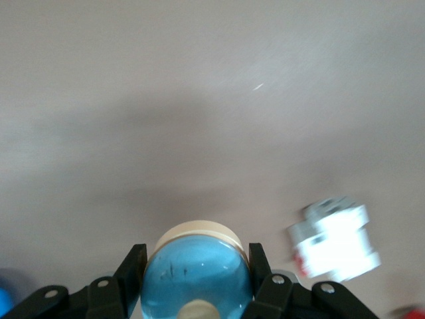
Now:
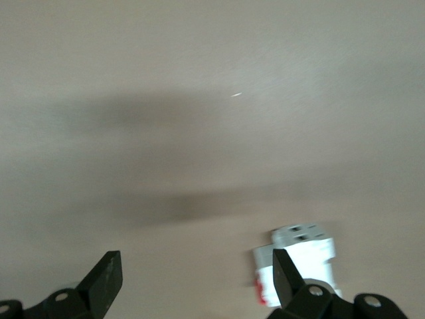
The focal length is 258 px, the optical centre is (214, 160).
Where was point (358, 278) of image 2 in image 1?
[392, 242]
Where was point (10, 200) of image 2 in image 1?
[69, 208]
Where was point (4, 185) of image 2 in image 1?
[62, 195]
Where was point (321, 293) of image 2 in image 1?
on the gripper
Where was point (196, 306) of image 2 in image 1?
hidden
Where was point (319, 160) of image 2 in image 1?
[342, 136]
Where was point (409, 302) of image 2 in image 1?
out of view
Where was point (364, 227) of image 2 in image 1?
[393, 194]
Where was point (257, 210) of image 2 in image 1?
[289, 190]
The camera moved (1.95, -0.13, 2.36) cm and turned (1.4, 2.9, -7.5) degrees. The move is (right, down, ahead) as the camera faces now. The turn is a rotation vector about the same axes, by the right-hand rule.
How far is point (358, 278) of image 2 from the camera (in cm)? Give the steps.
Match in image 1: (392, 242)
Lens distortion: small
Without the rotation = (392, 242) rotated by (-1.4, -2.9, 7.5) degrees = (363, 268)
Parallax in y = 268 - 278 = -10 px
Pixels from centre = 268 - 160 = 108 px
Depth = (focal length * move down - pixels from centre * move ahead) / parallax = (258 * (-0.13) - 108 * 2.36) / (-10) = (-33.54 - 254.88) / (-10) = -288.42 / (-10) = 28.8 cm
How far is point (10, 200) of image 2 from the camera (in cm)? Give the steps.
Match in image 1: (69, 208)
Lens distortion: small
Without the rotation = (69, 208) rotated by (-1.4, -2.9, 7.5) degrees = (45, 195)
Parallax in x = 45 - 10 = 35 px
Pixels from centre = 45 - 214 = -169 px
Depth = (focal length * move right - pixels from centre * move ahead) / parallax = (258 * 1.95 - (-169) * 2.36) / 35 = (503.1 - (-398.84)) / 35 = 901.94 / 35 = 25.8 cm
